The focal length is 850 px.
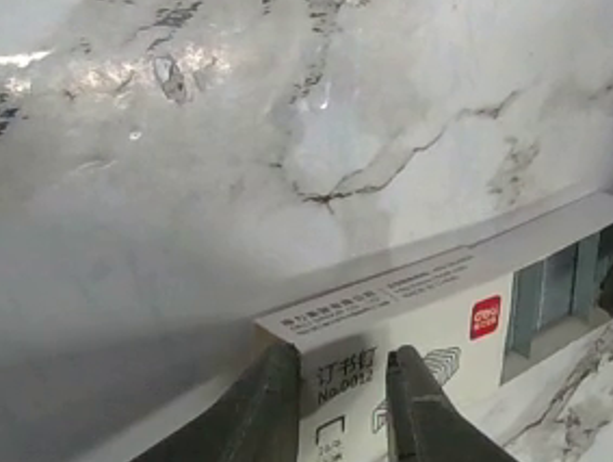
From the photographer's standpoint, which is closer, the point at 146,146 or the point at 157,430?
the point at 146,146

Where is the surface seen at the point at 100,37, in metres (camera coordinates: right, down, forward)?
(-0.028, -0.026, 0.120)

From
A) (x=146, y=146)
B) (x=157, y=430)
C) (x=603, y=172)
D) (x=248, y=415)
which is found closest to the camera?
(x=248, y=415)

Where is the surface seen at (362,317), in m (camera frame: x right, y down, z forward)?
(0.010, 0.016, 0.152)

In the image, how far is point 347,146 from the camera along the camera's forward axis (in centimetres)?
15.3

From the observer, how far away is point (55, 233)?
0.126 metres

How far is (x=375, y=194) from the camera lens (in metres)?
0.161

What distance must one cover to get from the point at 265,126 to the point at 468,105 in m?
0.047

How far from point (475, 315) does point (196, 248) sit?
60mm

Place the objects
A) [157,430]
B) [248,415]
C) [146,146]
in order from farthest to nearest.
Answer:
[157,430], [146,146], [248,415]

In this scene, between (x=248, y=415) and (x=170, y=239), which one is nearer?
(x=248, y=415)

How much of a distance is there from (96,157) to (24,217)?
1.3 centimetres

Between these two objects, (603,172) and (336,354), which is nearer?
(336,354)

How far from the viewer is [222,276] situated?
147mm

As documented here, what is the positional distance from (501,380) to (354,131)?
0.069 m

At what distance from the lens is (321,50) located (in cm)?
14.2

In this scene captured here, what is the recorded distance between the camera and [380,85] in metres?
0.152

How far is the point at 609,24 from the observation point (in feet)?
0.604

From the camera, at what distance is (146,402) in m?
0.147

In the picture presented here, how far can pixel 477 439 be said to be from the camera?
9.8 centimetres

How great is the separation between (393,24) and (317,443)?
7.8 centimetres

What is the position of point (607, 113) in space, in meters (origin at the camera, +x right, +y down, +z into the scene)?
(0.071, -0.028, 0.196)

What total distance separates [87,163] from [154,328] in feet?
0.104
